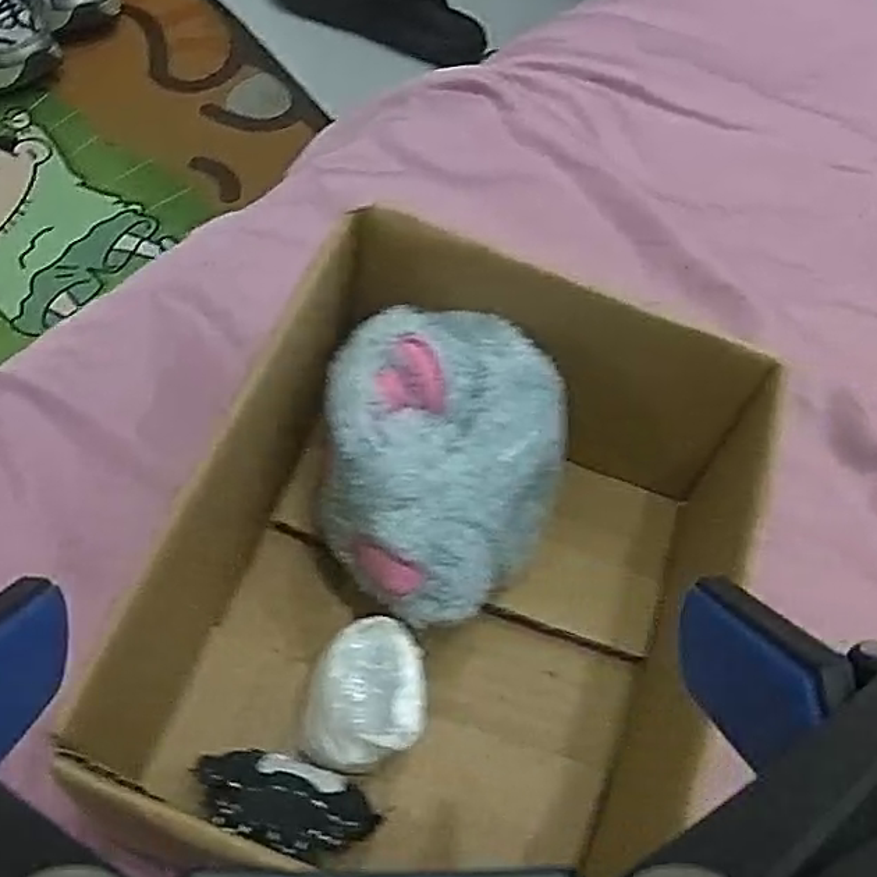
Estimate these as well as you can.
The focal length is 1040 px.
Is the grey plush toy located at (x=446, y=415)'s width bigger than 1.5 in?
Yes.
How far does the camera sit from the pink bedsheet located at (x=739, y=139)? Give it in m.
About 0.492 m.
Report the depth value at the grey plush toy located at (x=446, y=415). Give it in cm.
About 30.8 cm.
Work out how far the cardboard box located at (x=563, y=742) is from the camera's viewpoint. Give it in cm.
About 31.1 cm.
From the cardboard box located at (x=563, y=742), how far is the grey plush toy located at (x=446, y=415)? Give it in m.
About 0.113 m.
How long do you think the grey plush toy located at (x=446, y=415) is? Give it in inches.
About 3.8 in.
